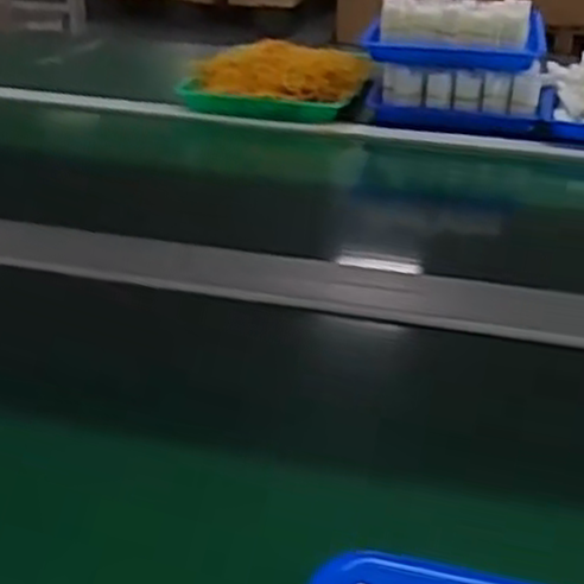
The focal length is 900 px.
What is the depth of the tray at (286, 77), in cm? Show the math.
Endpoints: (191, 72), (364, 89)
Actual size ≈ 25.1 cm
Size in the image = √((364 - 191)² + (89 - 72)²) = 174 px
Depth = focal length × actual size / size in the image = 900 × 25.1 / 174 = 129.8 cm
